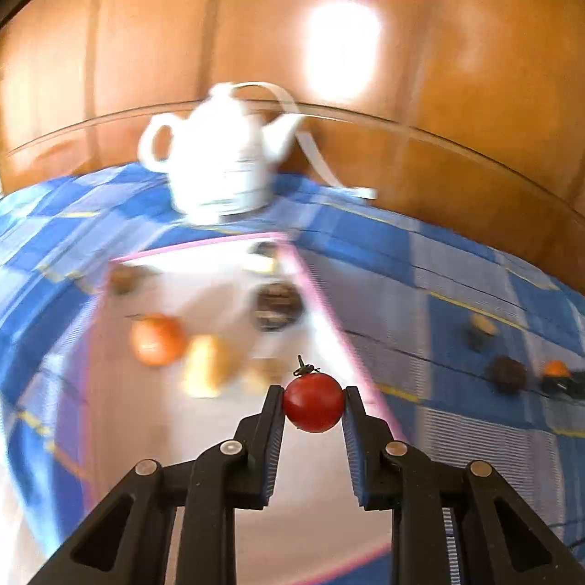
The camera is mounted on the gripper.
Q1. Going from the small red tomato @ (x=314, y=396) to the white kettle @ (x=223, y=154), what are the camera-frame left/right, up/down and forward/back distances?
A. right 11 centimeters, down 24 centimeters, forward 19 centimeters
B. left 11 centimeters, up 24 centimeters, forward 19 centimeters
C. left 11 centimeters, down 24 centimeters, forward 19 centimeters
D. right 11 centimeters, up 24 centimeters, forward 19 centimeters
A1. B

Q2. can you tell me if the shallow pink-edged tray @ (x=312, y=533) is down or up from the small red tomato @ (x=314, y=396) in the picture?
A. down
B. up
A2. A

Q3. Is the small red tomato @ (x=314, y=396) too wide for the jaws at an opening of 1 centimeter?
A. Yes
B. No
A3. A

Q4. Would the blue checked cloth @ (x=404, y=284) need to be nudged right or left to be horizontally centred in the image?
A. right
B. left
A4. B

